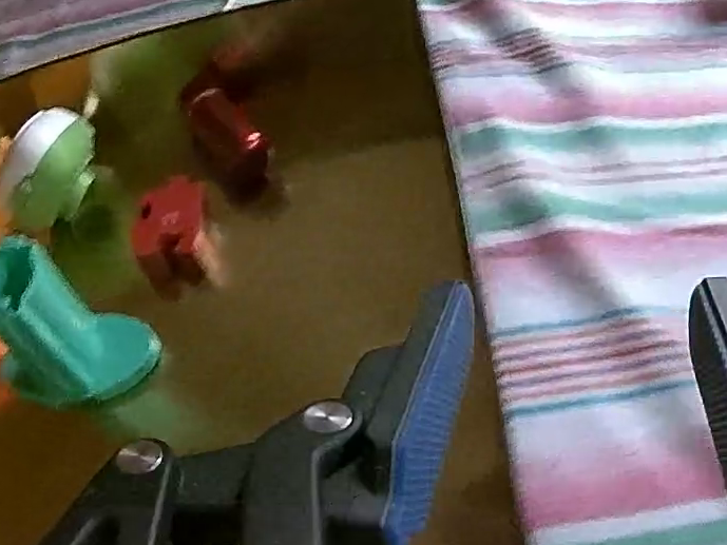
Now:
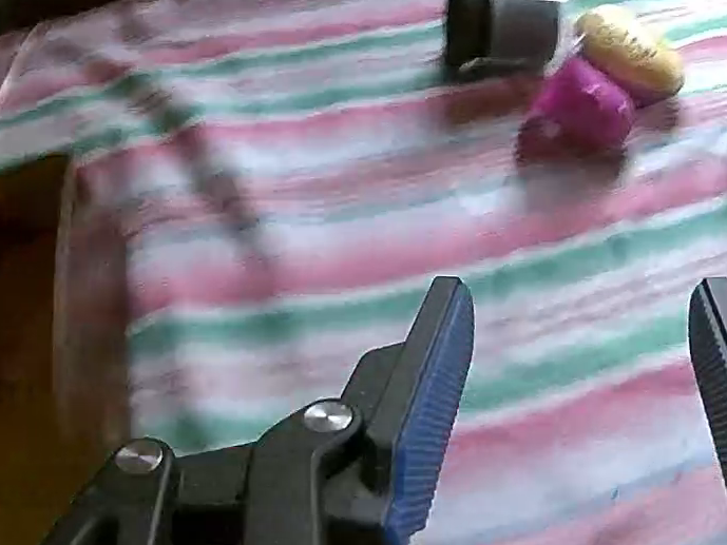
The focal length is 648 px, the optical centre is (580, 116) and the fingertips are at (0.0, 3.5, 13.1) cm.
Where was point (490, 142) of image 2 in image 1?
out of view
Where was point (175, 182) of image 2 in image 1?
[472, 37]
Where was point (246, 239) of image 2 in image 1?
[552, 78]
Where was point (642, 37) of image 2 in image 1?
out of view
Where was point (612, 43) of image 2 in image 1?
out of view
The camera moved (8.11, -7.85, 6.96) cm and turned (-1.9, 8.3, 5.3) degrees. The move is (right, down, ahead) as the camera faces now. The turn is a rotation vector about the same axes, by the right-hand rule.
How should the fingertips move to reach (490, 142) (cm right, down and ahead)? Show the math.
In image 1: out of view, so can't triangulate
Depth ≈ 30.9 cm
Right of the camera = (x − centre x) × depth ÷ focal length = (490 − 580) × 30.9 ÷ 648 = -4.3 cm
Down from the camera = (y − centre y) × depth ÷ focal length = (142 − 116) × 30.9 ÷ 648 = 1.2 cm
Offset = (right, down, depth) − fingertips = (-4.3, 1.2, 30.9) − (0.0, 3.5, 13.1) = (-4.3, -2.3, 17.8) cm
Between the fingers? no
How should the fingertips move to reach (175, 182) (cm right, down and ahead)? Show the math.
In image 1: (472, 37)
Lens distortion: too large to triangulate
Depth ≈ 26.8 cm
Right of the camera ≈ -19.6 cm
Down from the camera ≈ 3.2 cm
Offset = (right, down, depth) − fingertips = (-19.6, 3.2, 26.8) − (0.0, 3.5, 13.1) = (-19.6, -0.3, 13.7) cm
Between the fingers? no
